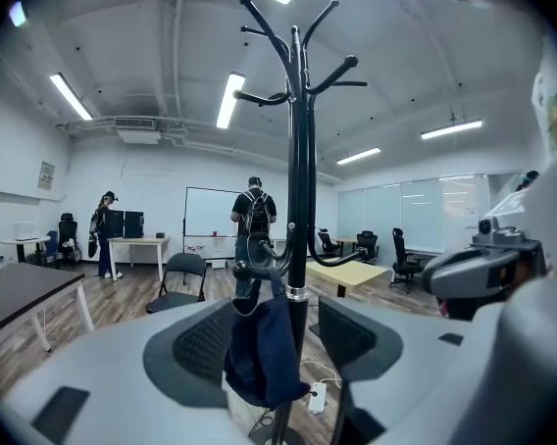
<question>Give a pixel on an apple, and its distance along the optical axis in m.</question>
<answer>This image doesn't seem to have an apple in it.</answer>
